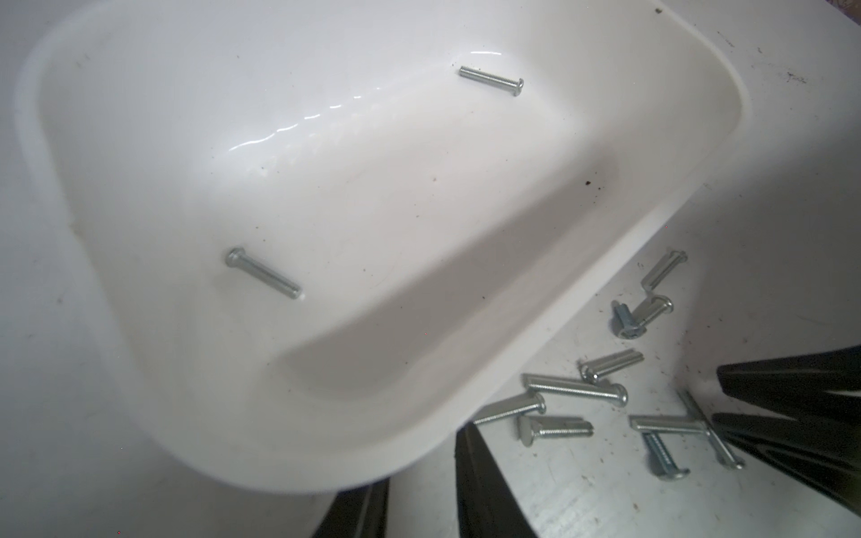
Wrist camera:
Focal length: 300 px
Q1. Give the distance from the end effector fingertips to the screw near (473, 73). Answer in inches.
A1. 8.0 inches

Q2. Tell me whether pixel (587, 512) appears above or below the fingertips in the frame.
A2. below

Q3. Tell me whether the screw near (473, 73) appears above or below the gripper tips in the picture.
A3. above

